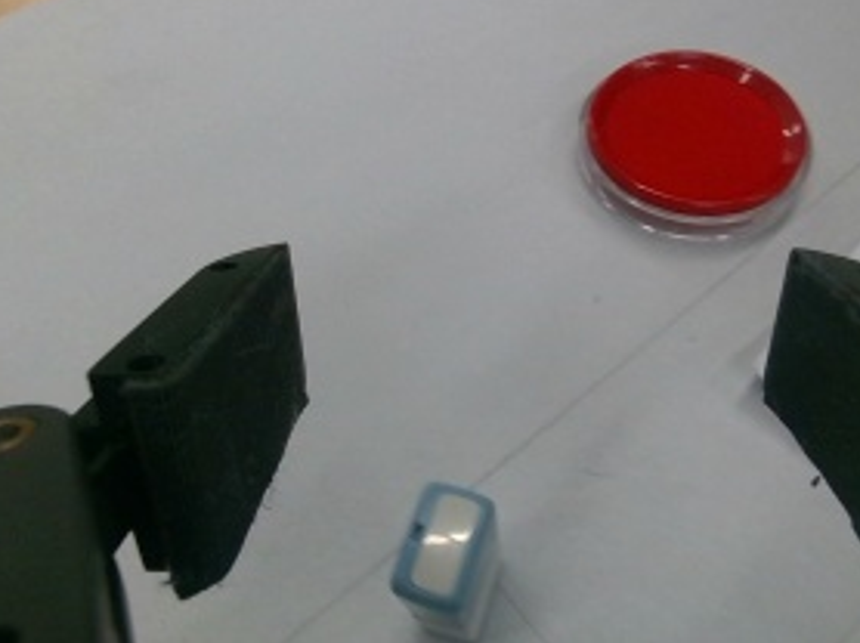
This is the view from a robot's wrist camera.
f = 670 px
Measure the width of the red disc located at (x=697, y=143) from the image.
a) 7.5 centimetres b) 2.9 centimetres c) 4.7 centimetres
a
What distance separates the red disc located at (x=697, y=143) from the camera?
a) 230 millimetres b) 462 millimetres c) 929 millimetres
a
